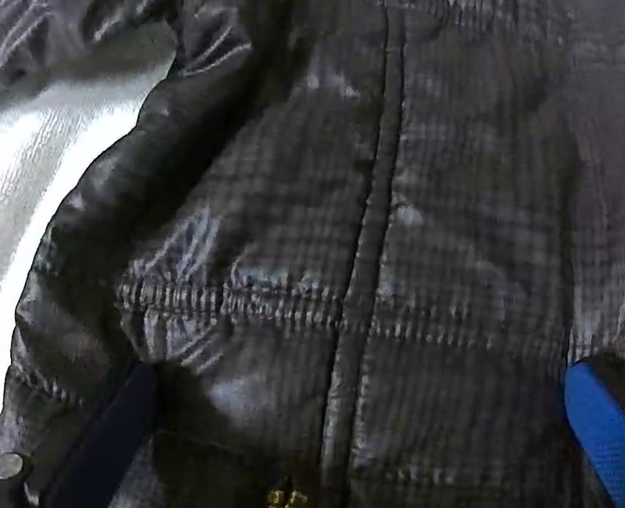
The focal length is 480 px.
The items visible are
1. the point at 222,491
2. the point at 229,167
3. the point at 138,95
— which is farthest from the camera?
the point at 138,95

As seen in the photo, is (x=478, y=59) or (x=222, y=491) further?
(x=478, y=59)

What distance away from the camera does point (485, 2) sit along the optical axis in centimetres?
13.0

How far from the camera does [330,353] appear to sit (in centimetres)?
9.6

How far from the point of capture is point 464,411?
3.55 inches

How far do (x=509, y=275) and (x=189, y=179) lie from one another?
7.9 cm

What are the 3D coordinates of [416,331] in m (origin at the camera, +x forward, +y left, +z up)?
(0.096, -0.021, -0.016)

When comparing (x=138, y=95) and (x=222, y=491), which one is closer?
(x=222, y=491)

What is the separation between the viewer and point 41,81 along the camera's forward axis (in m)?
0.149

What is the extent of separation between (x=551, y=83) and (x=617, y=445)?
0.098 metres

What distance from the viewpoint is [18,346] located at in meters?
0.099

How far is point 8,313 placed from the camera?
0.121 metres

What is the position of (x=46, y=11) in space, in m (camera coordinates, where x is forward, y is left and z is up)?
(0.121, 0.087, 0.074)

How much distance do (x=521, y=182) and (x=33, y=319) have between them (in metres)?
0.122

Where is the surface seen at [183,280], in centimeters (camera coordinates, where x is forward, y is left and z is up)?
(10.4, 2.9, -0.6)

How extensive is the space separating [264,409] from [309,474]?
0.054 feet

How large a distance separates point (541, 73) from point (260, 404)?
0.115m

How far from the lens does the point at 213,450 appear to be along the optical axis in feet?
0.312

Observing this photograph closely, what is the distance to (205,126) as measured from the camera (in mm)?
115

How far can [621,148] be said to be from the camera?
10.7 centimetres

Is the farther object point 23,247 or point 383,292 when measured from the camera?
point 23,247

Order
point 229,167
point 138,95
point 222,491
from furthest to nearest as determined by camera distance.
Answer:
point 138,95, point 229,167, point 222,491

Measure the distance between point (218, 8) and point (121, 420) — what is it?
0.103 meters
